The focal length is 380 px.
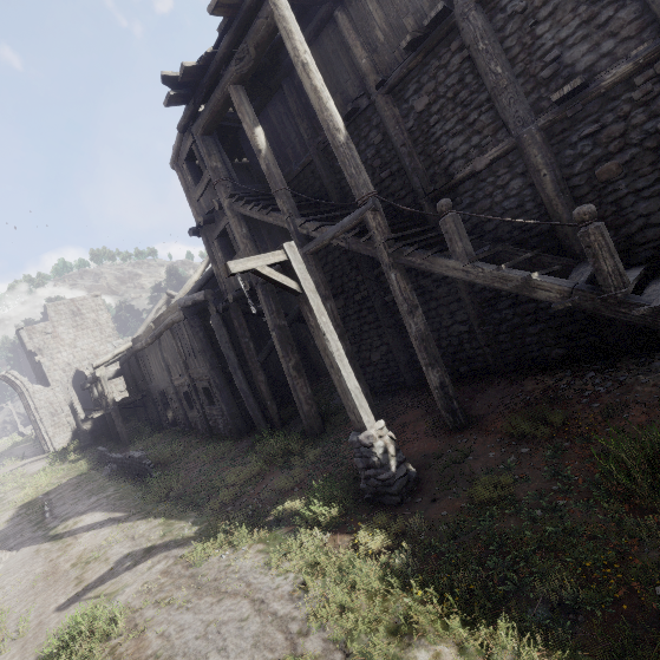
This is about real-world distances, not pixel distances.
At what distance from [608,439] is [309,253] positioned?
22.8 feet

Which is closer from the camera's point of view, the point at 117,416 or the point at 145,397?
the point at 117,416

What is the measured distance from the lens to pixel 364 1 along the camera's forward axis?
8.98 meters

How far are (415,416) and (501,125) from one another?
6.77 meters

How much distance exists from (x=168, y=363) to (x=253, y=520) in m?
12.7

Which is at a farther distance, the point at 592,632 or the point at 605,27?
the point at 605,27

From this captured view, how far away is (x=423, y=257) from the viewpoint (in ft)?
24.2

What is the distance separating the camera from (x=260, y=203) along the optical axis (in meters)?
10.5

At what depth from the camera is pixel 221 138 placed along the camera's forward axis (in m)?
13.4

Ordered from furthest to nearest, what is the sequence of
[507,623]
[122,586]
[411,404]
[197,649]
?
1. [411,404]
2. [122,586]
3. [197,649]
4. [507,623]

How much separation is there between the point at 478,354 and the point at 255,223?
7.57 m

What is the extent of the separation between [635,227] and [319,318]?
592cm

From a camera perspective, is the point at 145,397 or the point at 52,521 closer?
the point at 52,521

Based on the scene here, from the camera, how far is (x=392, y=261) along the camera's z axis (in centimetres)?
797

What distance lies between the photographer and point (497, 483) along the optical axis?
578 centimetres

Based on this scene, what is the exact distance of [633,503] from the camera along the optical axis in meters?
4.58

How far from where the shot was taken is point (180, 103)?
10.5 metres

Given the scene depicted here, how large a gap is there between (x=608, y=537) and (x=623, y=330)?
185 inches

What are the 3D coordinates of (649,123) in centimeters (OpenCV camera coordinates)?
(526, -341, 639)

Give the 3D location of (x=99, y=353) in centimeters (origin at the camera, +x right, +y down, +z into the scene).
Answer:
(-1947, 197, 3115)

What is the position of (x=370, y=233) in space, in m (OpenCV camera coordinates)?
(0.84, -2.06, 8.03)

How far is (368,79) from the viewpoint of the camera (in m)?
9.36

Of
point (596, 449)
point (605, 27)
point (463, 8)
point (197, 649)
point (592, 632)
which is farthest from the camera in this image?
point (463, 8)
